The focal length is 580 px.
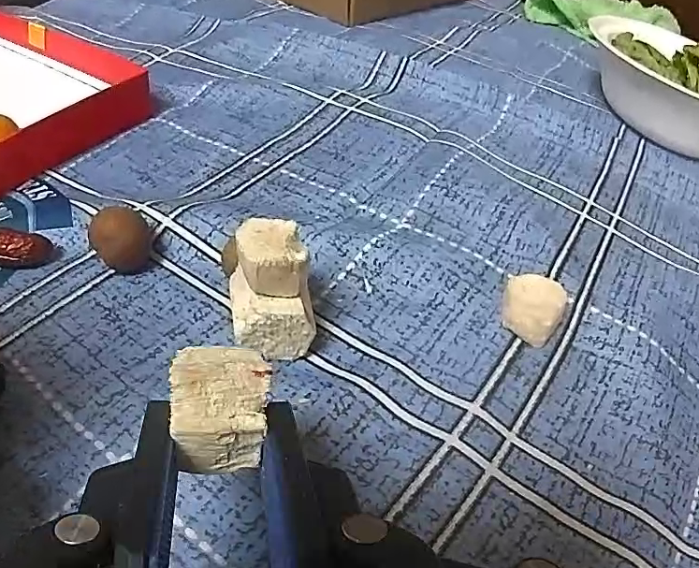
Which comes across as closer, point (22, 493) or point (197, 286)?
point (22, 493)

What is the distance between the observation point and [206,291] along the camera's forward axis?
20.8 centimetres

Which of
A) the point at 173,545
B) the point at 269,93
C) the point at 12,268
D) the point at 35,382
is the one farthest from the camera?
the point at 269,93

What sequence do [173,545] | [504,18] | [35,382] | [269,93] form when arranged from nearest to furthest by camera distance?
[173,545]
[35,382]
[269,93]
[504,18]

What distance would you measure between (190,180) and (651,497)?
0.234 metres

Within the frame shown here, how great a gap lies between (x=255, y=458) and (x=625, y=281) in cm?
19.1

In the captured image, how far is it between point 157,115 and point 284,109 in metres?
0.073

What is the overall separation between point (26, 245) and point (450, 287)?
167 millimetres

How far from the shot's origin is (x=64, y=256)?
0.704 feet

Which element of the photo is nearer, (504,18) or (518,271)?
(518,271)

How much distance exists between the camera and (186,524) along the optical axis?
14.2 centimetres

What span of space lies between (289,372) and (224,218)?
78 millimetres

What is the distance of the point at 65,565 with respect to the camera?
0.201ft

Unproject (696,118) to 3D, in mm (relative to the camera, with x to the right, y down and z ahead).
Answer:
(222, -98, 301)

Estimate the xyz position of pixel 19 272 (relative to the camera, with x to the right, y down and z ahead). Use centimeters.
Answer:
(-13.2, -0.5, 20.4)

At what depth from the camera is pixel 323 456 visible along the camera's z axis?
16.4cm

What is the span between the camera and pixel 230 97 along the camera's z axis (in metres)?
0.321

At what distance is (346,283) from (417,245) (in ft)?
0.119

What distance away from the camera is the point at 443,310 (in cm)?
21.4

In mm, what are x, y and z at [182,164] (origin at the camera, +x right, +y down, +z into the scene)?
(-80, -59, 269)

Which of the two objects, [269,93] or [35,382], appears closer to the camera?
[35,382]

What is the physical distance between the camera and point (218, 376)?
113 mm

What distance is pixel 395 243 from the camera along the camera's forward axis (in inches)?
9.12
